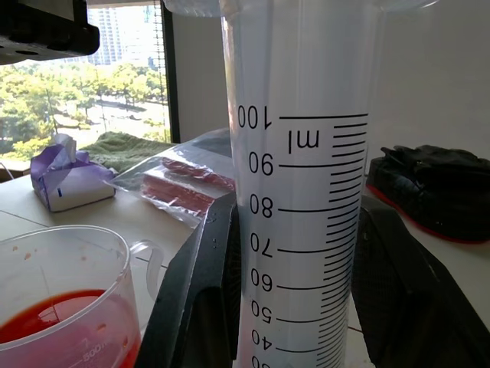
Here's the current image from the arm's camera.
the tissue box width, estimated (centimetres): 10
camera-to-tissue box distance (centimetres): 45
